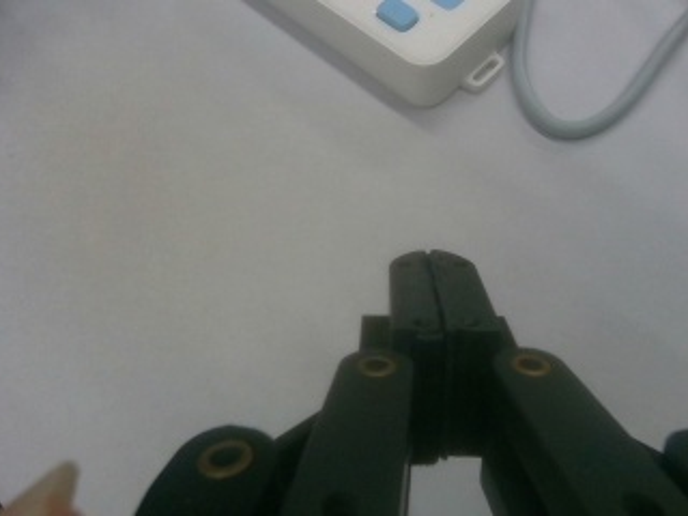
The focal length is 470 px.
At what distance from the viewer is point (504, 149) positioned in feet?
0.665

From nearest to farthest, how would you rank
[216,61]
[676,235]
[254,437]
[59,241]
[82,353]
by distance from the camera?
[254,437], [676,235], [82,353], [59,241], [216,61]

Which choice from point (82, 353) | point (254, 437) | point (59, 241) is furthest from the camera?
point (59, 241)

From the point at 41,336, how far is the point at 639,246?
0.816 feet

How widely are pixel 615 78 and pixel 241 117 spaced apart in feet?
0.587

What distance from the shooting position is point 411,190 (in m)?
0.203

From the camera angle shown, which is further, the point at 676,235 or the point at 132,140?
the point at 132,140

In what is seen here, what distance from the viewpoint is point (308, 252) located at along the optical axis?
0.201 metres

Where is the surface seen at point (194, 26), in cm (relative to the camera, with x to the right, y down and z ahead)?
(-8.1, -12.6, 26.2)

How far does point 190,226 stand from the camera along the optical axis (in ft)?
0.704

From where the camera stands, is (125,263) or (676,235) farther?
(125,263)

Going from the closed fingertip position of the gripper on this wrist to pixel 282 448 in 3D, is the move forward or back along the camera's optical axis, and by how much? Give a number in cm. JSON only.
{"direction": "back", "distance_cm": 4.8}

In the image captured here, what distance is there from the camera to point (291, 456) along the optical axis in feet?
0.207

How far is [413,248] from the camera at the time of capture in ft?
0.634

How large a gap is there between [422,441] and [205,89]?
0.218 metres

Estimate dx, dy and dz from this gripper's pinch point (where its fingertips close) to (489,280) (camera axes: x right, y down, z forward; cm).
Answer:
(3.9, 0.3, 7.2)

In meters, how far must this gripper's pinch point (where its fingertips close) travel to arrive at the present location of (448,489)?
0.089

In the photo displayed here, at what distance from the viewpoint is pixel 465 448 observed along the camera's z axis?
80 mm

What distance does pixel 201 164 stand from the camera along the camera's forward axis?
0.745 feet

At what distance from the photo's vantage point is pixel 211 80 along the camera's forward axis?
0.246m

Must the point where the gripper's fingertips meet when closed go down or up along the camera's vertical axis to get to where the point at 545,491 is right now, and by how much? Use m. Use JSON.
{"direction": "down", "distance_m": 0.021}

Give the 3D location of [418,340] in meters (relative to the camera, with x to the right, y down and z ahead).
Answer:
(0.013, 0.015, 0.082)

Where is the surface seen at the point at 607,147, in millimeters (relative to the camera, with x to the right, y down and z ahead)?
(115, -49, 194)

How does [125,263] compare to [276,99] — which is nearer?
[125,263]

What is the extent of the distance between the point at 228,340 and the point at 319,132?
103 millimetres
